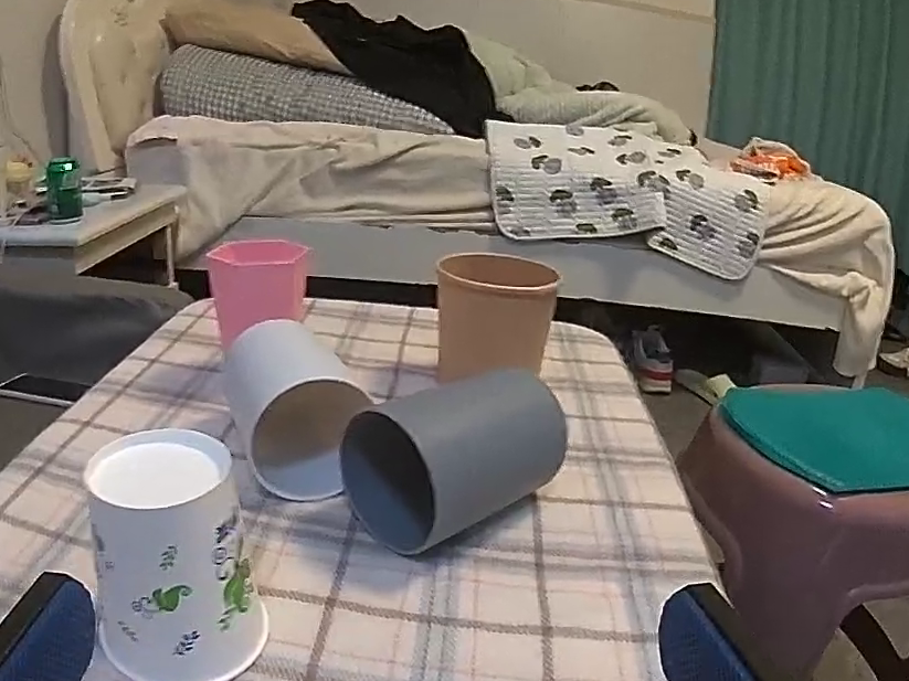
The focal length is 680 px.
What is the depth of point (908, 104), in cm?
244.0
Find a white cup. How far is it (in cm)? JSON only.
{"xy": [295, 415], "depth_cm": 34.2}
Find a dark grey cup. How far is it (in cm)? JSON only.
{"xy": [453, 459], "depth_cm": 29.4}
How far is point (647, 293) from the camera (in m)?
1.506
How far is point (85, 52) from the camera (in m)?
1.392
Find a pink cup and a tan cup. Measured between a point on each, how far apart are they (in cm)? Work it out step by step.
Pink cup: pixel (260, 288), depth ≈ 43.6 cm
Tan cup: pixel (494, 316), depth ≈ 43.9 cm
Gap in the image plane ≈ 15.3 cm
Depth gap = 43.9 - 43.6 = 0.3 cm
Straight-line distance = sqrt(gap in the image plane^2 + depth gap^2) = sqrt(15.3^2 + 0.3^2) = 15.3 cm
